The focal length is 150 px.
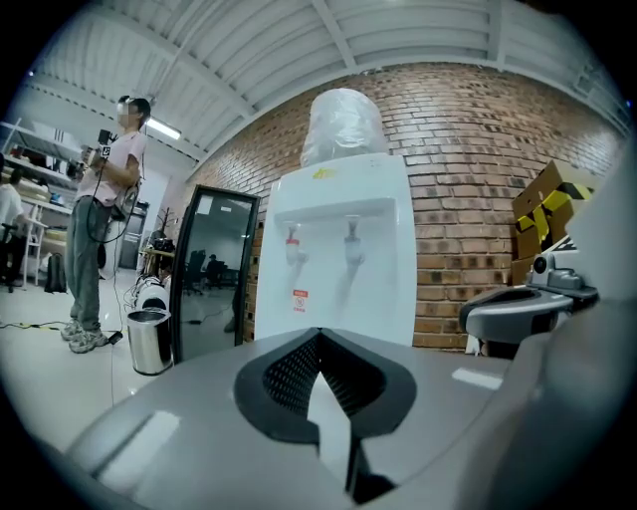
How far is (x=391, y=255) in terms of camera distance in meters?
0.233

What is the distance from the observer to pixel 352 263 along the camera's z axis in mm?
261

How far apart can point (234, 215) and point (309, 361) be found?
85.5cm

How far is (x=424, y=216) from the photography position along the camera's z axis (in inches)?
21.17

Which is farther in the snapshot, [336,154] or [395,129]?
[395,129]

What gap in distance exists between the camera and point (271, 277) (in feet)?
1.008

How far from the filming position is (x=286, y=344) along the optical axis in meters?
0.080

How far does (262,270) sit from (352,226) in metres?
0.207

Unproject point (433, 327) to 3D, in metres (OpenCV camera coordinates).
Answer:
(0.442, 0.281, 0.458)

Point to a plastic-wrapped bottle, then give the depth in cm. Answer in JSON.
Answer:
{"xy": [344, 126], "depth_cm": 33.0}

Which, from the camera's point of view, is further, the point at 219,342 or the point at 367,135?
the point at 219,342

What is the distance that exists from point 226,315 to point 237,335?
0.118m

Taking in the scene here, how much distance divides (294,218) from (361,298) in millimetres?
211

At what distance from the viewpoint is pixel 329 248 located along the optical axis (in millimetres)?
285

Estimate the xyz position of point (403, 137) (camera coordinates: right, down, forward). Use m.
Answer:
(0.454, -0.619, 0.614)

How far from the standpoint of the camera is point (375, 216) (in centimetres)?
25.6

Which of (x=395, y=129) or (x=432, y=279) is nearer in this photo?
(x=432, y=279)

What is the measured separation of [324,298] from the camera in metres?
0.270
